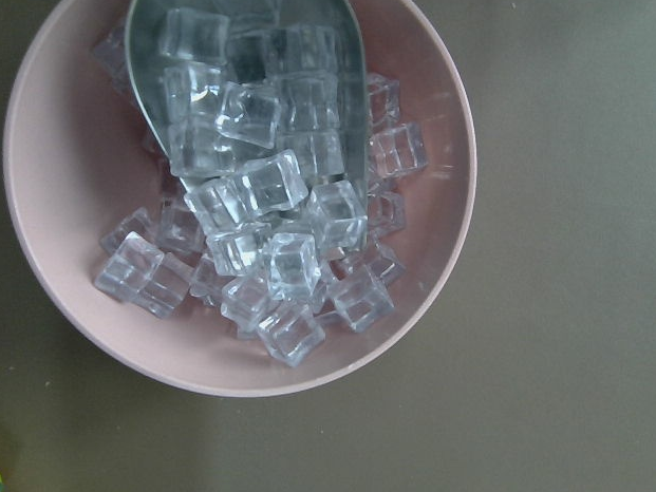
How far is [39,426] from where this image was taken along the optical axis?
312 mm

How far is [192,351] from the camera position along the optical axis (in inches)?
9.59

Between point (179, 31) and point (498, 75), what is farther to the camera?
point (498, 75)

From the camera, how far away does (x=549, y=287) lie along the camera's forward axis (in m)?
0.32

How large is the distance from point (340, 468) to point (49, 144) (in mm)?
260

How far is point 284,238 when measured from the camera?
0.23m

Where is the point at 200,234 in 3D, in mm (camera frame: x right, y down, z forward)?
(-66, -6, 252)

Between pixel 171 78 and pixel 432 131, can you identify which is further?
pixel 432 131

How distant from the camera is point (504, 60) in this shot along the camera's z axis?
0.997 ft

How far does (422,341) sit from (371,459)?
88 mm

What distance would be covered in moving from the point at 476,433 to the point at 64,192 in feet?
0.95

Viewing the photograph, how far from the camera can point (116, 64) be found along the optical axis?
0.759ft

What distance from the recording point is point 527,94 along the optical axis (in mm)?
307

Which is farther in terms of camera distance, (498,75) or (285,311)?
(498,75)

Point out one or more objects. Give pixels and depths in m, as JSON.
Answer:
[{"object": "metal scoop", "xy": [248, 58], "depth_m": 0.216}]

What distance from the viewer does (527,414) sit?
13.04 inches

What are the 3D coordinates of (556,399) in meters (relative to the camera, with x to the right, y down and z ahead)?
(0.156, 0.105, 0.331)

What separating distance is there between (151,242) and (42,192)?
55mm
